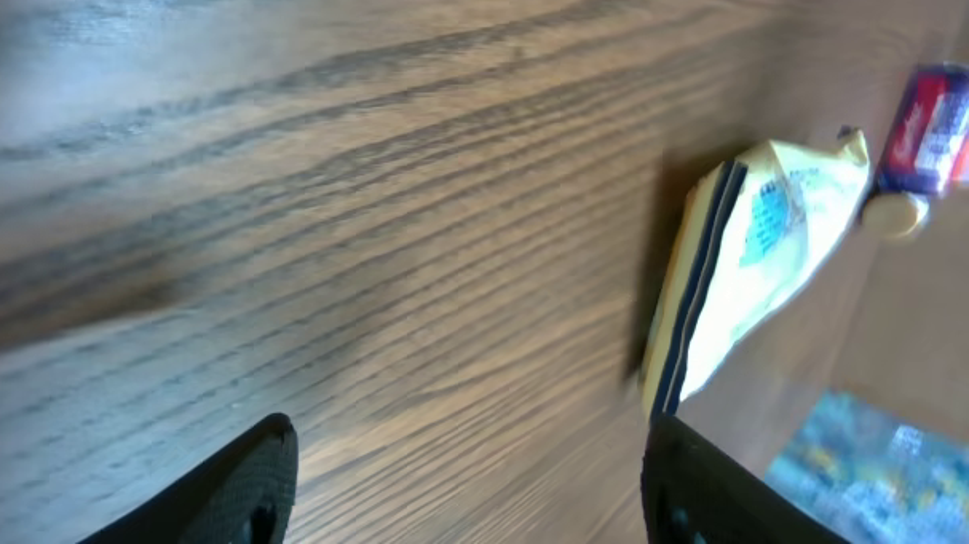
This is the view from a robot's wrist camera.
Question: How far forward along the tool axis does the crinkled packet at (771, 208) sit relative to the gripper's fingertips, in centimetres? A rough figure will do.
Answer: 16 cm.

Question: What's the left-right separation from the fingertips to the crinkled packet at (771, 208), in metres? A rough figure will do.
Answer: 0.15 m right.

